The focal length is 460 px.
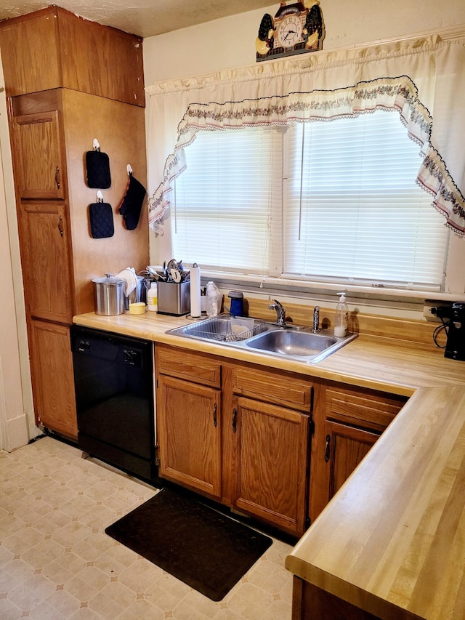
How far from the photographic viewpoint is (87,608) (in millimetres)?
1818

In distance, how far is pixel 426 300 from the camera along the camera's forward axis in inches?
85.4

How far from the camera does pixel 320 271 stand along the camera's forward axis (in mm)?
2488

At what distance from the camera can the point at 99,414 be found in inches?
107

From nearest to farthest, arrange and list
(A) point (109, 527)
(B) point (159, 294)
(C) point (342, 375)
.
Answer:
(C) point (342, 375), (A) point (109, 527), (B) point (159, 294)

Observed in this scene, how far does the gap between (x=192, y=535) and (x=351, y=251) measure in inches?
63.1

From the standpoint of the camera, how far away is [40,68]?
254 centimetres

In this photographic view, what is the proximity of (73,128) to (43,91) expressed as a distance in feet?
0.86

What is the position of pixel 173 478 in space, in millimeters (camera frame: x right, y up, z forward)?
(-321, -913, 2492)

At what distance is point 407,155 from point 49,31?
6.45 ft

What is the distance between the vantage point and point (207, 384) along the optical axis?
2.25 metres

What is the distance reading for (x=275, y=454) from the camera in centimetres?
209

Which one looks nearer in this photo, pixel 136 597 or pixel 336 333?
pixel 136 597

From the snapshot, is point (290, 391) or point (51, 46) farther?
point (51, 46)

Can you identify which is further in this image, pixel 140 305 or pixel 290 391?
pixel 140 305

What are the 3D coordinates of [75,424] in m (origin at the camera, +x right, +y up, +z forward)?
(-1.00, -0.73, 2.92)

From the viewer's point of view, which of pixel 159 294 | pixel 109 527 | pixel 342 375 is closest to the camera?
pixel 342 375

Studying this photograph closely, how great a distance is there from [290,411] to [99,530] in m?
1.13

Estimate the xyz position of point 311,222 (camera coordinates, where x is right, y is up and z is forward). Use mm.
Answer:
(424, 472, 2473)

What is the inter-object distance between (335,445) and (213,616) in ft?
2.66

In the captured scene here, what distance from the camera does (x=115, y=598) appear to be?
1864mm

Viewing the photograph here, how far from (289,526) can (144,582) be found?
2.19 feet

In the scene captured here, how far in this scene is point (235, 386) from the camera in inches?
85.0
